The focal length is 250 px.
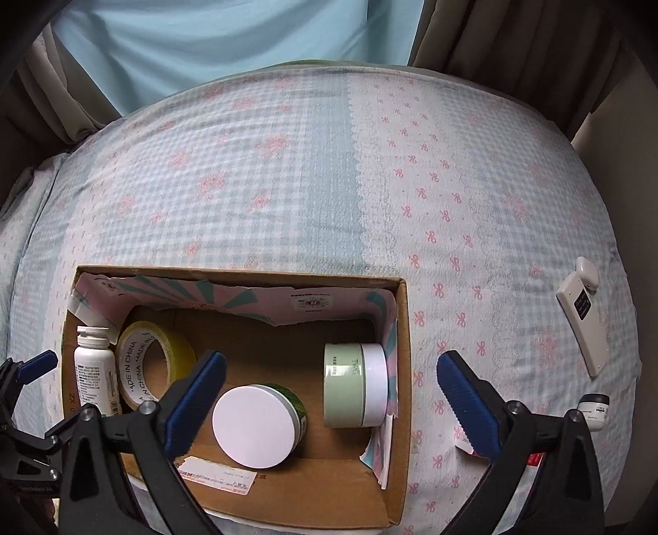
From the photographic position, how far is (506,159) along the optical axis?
0.291 meters

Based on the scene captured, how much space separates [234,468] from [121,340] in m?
0.167

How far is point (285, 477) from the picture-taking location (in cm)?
14.7

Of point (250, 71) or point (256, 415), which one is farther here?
point (250, 71)

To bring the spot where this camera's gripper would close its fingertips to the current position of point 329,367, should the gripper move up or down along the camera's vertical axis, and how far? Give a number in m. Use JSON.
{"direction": "down", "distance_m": 0.022}

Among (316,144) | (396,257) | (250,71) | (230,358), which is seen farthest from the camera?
(250,71)

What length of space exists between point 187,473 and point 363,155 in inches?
15.05

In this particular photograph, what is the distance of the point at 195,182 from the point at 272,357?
0.255 metres

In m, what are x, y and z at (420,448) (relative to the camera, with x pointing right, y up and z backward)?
(0.087, -0.158, -0.184)

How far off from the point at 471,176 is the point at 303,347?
301 millimetres

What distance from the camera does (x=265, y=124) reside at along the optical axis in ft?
1.059

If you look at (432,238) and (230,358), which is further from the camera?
(432,238)

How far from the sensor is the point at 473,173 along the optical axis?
280mm

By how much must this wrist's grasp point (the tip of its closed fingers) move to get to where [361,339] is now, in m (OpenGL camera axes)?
(0.029, -0.017, -0.090)

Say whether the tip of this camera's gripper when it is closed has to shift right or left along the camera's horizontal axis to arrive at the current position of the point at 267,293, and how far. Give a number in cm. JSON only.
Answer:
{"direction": "left", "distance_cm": 4.1}

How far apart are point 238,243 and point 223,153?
16.1 centimetres

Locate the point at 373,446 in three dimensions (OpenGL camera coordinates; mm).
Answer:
(36, -133, -166)

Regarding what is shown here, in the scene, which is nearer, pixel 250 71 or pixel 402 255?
pixel 402 255

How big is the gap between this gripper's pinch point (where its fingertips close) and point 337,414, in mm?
56

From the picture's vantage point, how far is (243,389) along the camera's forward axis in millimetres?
165

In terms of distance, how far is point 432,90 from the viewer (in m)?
0.348

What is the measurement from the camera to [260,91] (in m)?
0.358

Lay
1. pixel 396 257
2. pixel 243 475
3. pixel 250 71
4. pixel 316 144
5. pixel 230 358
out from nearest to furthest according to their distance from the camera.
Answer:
pixel 243 475
pixel 230 358
pixel 396 257
pixel 316 144
pixel 250 71

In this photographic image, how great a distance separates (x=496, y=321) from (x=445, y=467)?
0.159 m

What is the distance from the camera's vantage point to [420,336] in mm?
220

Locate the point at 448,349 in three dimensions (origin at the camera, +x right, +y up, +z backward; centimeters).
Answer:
(11.6, -6.6, -21.5)

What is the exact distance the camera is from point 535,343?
206mm
